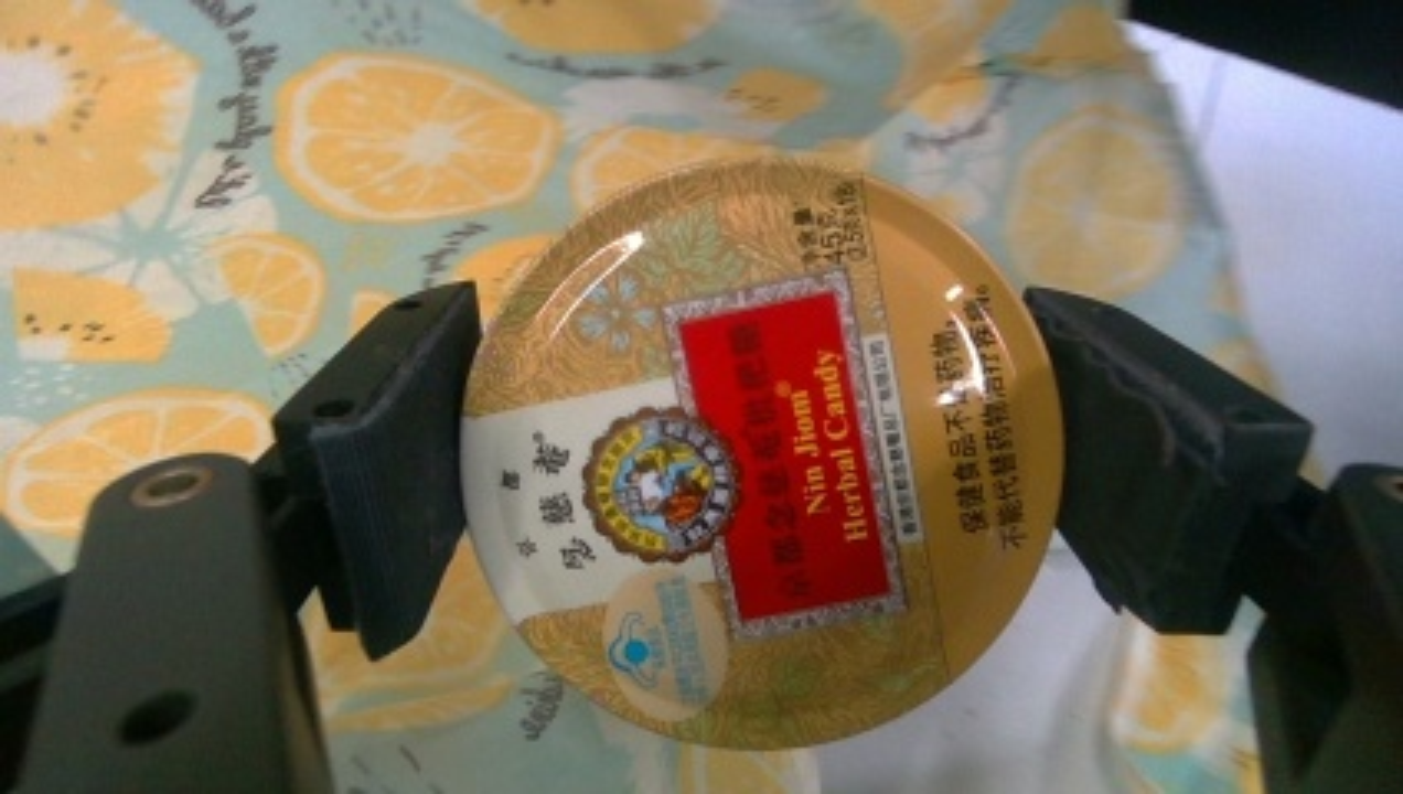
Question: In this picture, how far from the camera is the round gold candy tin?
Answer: 93 millimeters.

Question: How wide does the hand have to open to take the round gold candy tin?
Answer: 77 millimeters.

